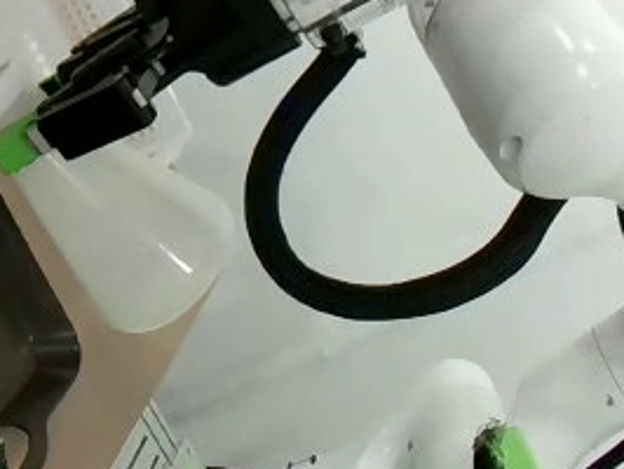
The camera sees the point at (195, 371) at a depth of 73.8 in.
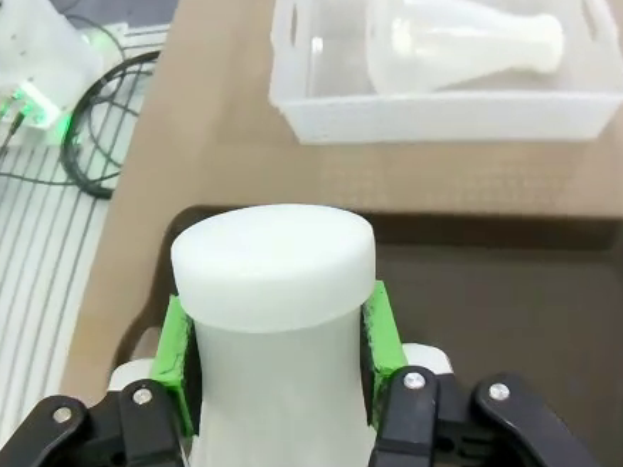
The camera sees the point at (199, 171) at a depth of 18.0 in.
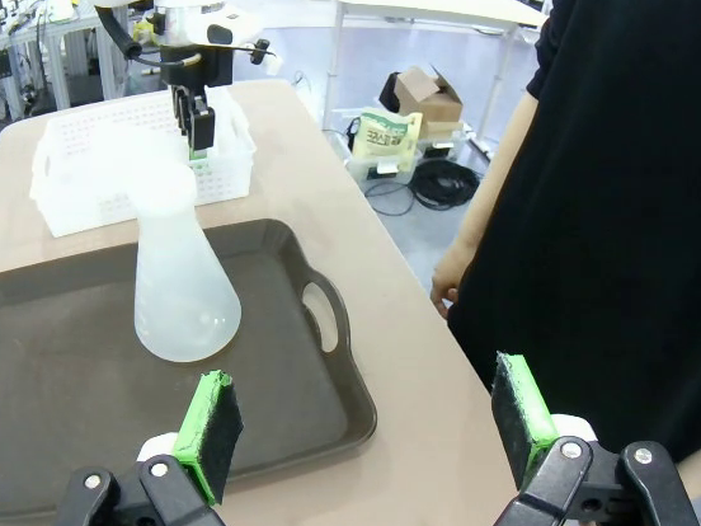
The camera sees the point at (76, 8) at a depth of 68.6 in.
